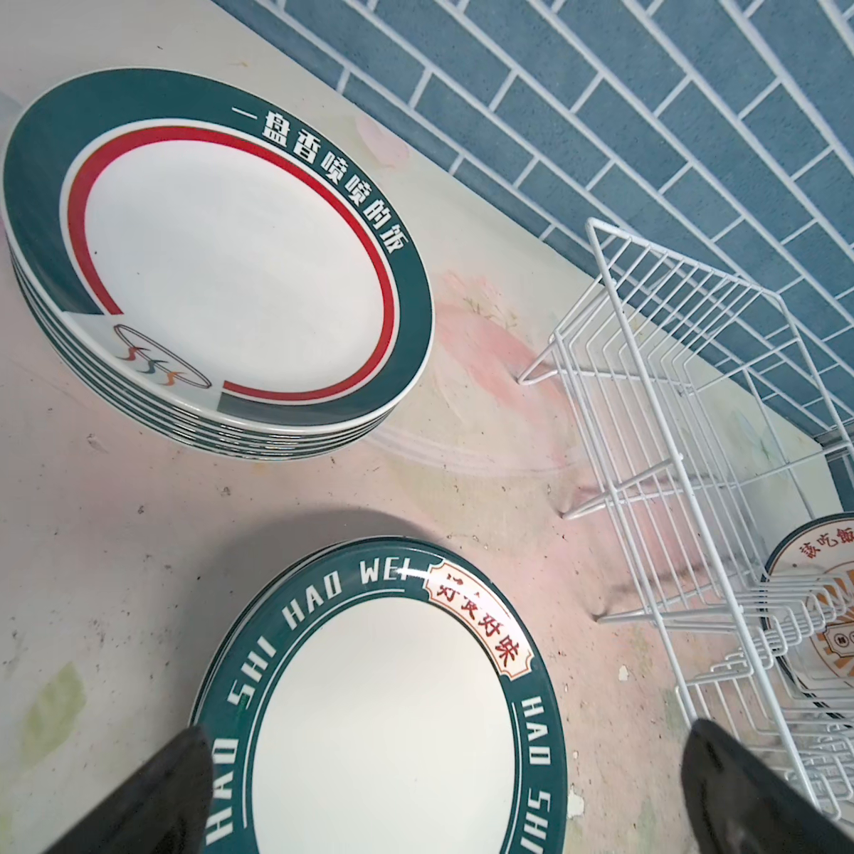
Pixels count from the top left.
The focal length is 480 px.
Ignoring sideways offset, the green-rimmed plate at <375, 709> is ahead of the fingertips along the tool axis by 10.5 centimetres.
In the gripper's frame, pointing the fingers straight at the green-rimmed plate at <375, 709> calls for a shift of 3.3 centimetres to the left and 12.5 centimetres down.
